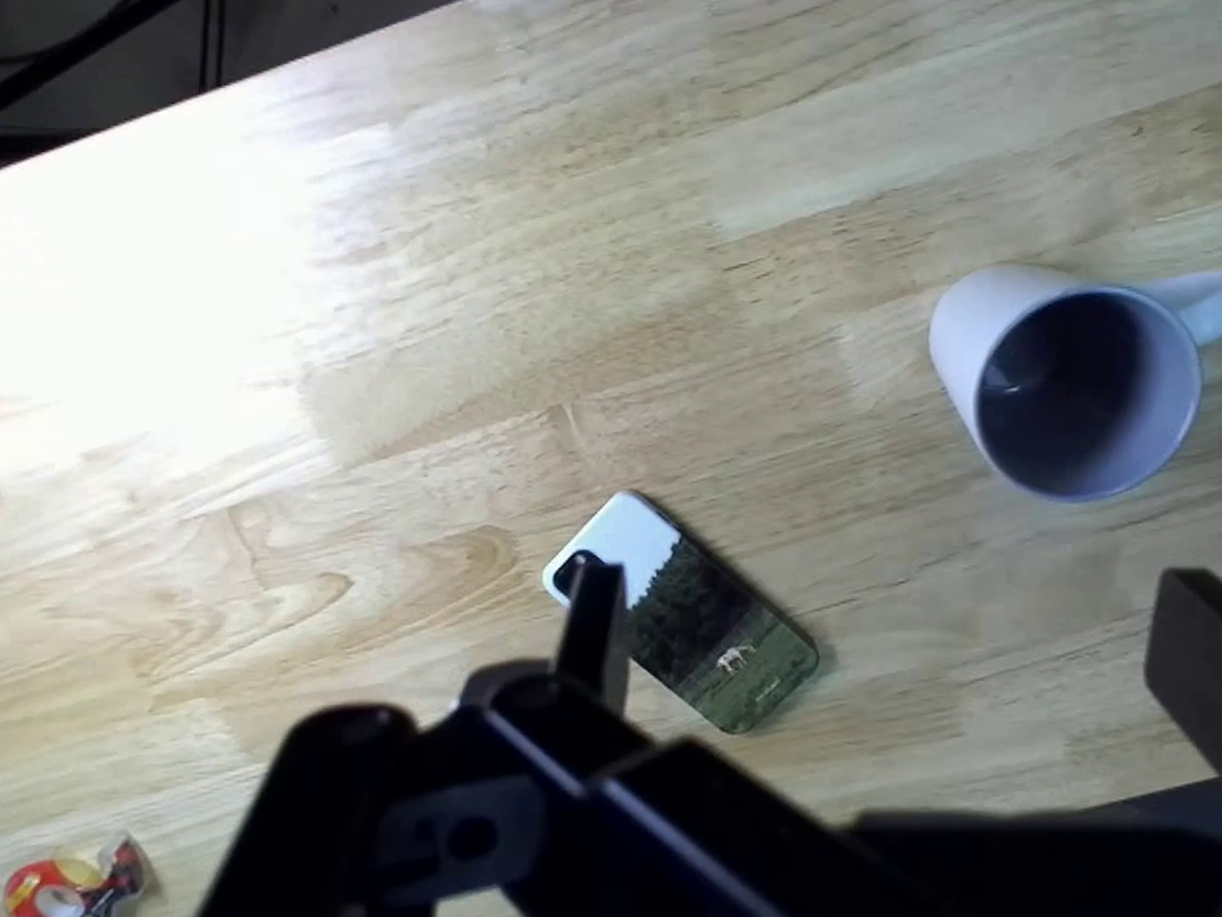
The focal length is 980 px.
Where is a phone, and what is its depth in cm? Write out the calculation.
Pixel: (719, 641)
Opposite edges: (582, 530), (789, 696)
Size in the image = √((789 − 582)² + (696 − 530)²) = 265 px
True size ≈ 14.8 cm
Distance = focal length × true size ÷ size in the image = 980 × 14.8 ÷ 265 = 54.7 cm
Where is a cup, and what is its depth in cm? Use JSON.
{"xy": [986, 321], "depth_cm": 38.1}
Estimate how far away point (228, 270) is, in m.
0.483
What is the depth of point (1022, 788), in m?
0.571
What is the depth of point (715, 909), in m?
0.082
